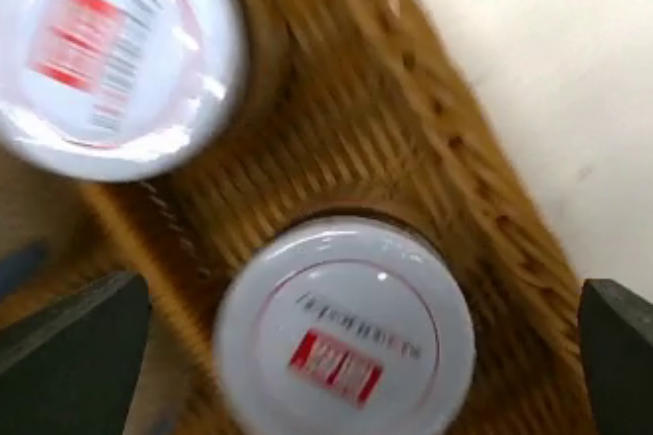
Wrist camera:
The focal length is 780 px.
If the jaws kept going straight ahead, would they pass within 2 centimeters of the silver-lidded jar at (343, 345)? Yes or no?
no
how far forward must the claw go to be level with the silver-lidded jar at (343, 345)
About 0.007 meters.
